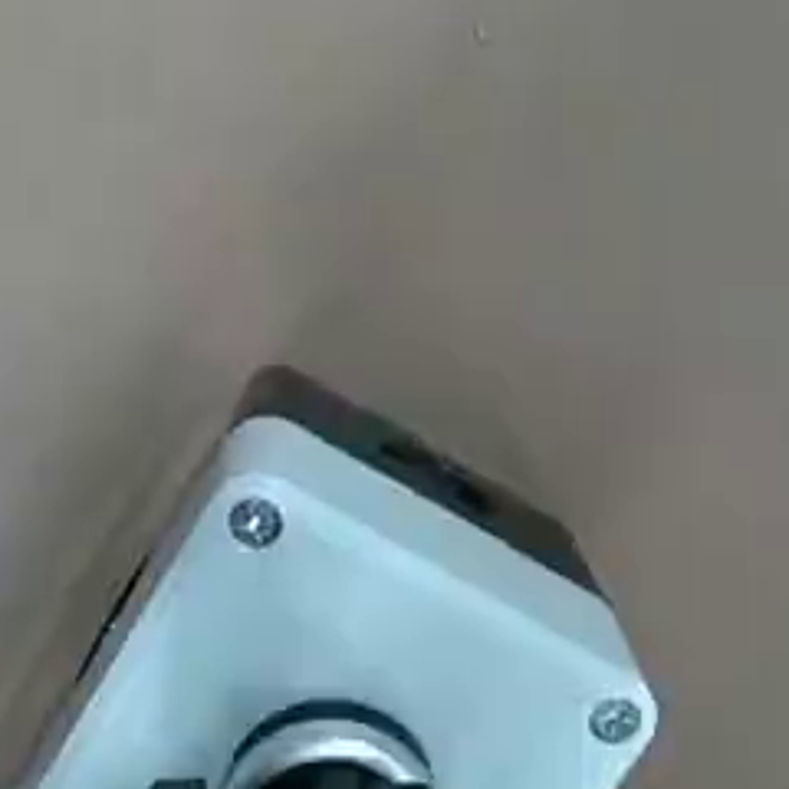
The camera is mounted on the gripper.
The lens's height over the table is 22.6 cm.
